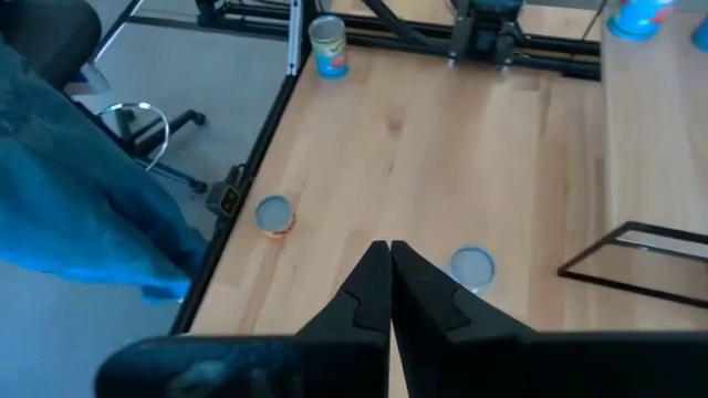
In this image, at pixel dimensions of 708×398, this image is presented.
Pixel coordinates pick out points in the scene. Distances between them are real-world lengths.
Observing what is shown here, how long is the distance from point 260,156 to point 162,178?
3.955 ft

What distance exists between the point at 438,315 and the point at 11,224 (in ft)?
2.922

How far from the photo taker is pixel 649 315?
49.0 centimetres

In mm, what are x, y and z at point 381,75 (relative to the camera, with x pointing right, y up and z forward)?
(59, 250, 733)

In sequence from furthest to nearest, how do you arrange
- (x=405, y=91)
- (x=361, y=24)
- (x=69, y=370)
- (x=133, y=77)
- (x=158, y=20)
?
(x=158, y=20) > (x=133, y=77) > (x=69, y=370) > (x=361, y=24) > (x=405, y=91)

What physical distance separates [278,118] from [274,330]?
394mm

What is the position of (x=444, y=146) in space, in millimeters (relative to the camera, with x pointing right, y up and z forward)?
(165, 91, 643)

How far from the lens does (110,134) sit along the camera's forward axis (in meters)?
1.477

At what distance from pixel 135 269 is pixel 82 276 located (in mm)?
117

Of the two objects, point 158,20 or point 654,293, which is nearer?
point 654,293

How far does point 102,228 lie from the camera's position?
0.814m

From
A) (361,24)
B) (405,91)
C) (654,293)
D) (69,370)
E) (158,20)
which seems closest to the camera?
(654,293)

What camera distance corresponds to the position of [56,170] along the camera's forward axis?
0.695 metres

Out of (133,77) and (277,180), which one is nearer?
(277,180)

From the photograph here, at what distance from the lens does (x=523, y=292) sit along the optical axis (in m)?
0.519

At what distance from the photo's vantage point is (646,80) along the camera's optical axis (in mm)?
490

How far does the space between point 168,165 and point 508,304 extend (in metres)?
1.617

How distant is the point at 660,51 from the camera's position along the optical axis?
0.510m

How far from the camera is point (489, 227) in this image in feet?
1.865

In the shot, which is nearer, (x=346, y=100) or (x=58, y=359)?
(x=346, y=100)

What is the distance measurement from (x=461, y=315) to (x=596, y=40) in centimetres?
86.5

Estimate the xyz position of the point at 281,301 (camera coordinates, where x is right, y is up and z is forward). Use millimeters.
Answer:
(-108, -159, 542)

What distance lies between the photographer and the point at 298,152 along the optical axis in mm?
665
